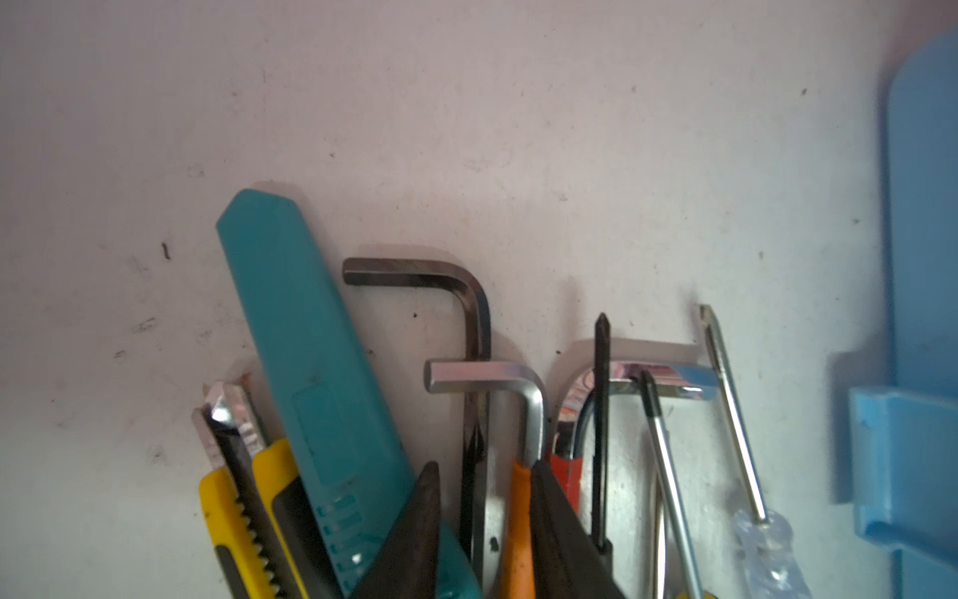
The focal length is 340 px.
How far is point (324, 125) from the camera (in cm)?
10.5
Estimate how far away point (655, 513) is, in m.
0.116
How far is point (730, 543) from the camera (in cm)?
11.9
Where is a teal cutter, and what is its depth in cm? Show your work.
Pixel: (357, 475)
Endpoints: (274, 400), (369, 366)
Span in the image = sqrt((369 - 274)^2 + (400 - 366)^2) = 101 px
Physical span: about 2.7 cm
Depth = focal length * physical span / span in the image = 340 * 2.7 / 101 = 9.1 cm
